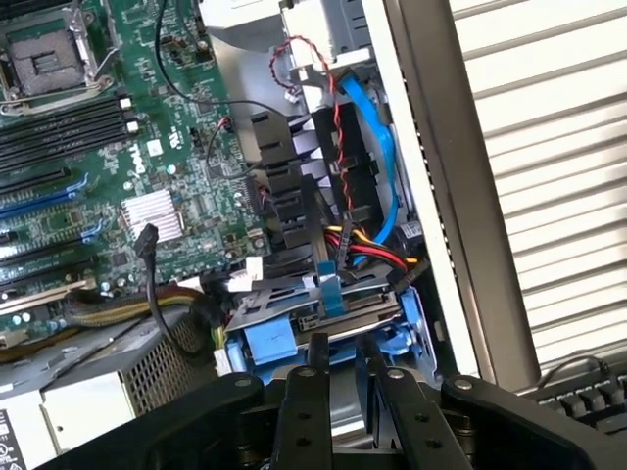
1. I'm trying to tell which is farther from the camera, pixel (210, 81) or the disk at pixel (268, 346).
pixel (210, 81)
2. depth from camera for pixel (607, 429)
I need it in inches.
~14.3 inches
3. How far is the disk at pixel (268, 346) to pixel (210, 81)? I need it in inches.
~9.7 inches
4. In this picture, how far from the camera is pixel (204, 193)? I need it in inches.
~13.9 inches
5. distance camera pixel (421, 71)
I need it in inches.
~7.9 inches
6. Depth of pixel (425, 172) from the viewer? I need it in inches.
~8.1 inches
